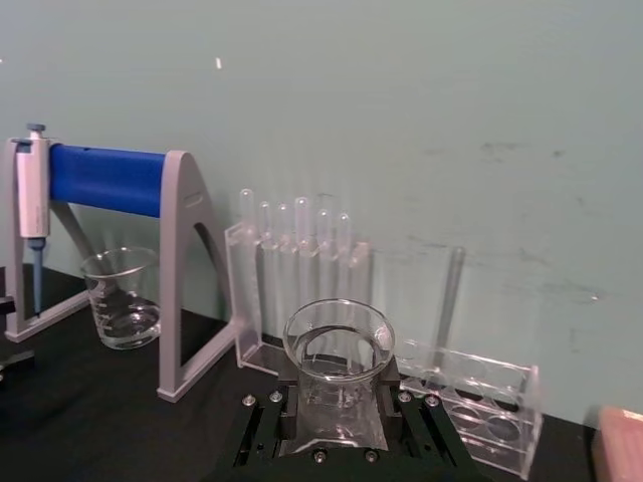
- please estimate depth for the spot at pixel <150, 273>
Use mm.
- 528 mm
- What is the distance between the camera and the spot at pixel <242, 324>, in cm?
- 48.7 cm
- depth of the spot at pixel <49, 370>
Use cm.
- 49.3 cm
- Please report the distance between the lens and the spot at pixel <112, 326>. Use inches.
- 20.5 in
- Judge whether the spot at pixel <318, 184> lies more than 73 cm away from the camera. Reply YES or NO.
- NO
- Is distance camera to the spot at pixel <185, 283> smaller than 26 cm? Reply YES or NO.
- NO
